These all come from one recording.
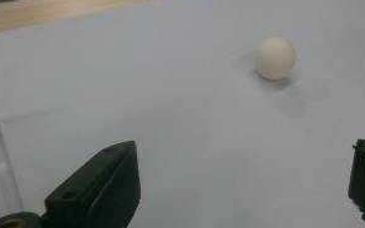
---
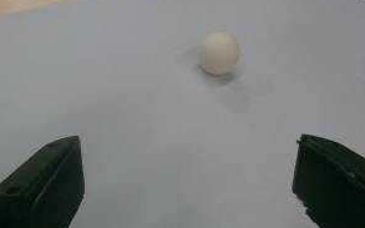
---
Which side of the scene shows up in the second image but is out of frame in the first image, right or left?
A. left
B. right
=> B
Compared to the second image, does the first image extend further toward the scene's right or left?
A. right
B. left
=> B
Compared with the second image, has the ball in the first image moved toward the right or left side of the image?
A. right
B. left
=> A
